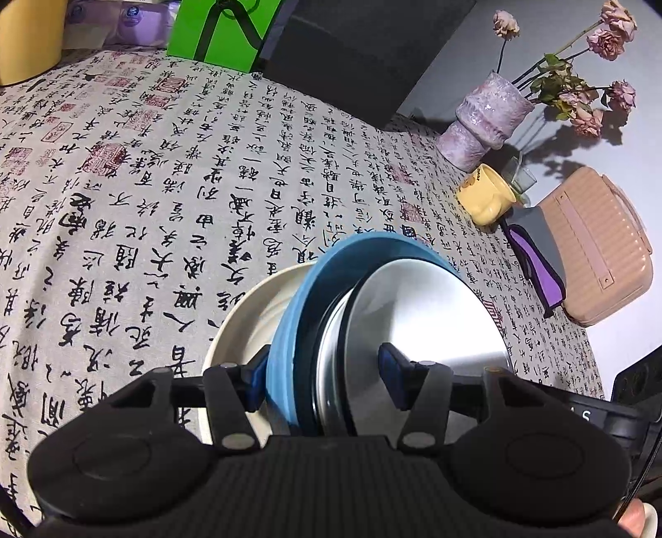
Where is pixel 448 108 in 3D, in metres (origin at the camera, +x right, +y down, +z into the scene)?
(0.571, -0.803, 1.253)

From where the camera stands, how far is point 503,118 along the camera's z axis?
0.524 metres

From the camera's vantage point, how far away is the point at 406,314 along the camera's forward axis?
167 millimetres

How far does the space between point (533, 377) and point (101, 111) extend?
27.10 inches

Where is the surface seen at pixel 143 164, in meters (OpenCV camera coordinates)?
(-0.188, -0.113, 0.258)

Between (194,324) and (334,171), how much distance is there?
0.908ft

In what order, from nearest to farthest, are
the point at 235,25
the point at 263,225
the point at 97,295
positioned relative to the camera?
1. the point at 97,295
2. the point at 263,225
3. the point at 235,25

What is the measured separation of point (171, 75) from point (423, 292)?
490 millimetres

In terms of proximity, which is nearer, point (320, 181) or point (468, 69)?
point (320, 181)

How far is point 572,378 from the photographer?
0.425 meters

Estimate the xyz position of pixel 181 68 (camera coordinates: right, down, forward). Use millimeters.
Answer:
(-245, -341, 381)

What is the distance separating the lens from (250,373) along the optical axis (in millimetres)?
107

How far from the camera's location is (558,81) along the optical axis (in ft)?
1.345

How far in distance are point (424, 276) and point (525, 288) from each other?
1.475ft

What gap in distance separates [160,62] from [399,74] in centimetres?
41.9

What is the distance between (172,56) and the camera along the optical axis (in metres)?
0.410

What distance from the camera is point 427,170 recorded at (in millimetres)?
529

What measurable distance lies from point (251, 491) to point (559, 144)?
1075 millimetres

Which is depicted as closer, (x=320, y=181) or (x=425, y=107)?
(x=320, y=181)

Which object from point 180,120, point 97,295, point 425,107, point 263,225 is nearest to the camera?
point 97,295

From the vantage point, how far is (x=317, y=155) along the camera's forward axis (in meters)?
0.400

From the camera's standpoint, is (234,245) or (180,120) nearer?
(234,245)

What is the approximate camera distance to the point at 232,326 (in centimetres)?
18.1
